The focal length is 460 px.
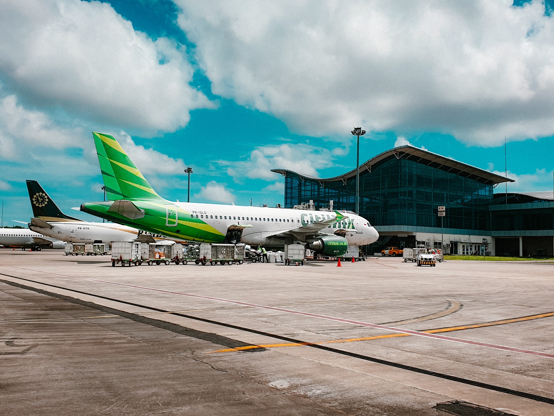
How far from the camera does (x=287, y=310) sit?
10865 millimetres

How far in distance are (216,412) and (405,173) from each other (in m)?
75.8

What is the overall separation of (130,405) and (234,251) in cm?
3056

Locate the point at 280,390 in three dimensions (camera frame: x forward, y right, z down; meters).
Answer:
(4.79, 0.04, 1.90)

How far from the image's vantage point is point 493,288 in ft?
56.6

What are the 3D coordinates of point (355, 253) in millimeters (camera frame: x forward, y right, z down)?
(46315, 8020, 4644)

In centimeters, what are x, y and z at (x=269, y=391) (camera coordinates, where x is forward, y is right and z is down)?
(476, -8, 190)

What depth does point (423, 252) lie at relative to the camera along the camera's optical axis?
161 ft

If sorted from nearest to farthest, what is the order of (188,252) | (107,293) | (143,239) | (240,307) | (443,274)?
(240,307) < (107,293) < (443,274) < (188,252) < (143,239)

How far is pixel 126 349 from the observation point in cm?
660

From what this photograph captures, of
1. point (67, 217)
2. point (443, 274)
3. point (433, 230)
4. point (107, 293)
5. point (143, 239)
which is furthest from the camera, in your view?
point (433, 230)

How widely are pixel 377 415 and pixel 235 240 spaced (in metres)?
34.9

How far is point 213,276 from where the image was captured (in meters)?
21.2

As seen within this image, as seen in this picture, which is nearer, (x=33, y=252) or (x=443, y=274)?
(x=443, y=274)

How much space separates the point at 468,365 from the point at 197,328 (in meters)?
4.61

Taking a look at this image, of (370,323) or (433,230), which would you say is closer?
(370,323)

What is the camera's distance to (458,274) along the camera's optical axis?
1015 inches

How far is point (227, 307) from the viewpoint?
11101 mm

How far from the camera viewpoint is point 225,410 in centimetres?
418

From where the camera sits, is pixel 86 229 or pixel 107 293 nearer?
pixel 107 293

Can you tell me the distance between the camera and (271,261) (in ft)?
133

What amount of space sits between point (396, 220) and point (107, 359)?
7311 centimetres

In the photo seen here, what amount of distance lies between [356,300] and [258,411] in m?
9.32
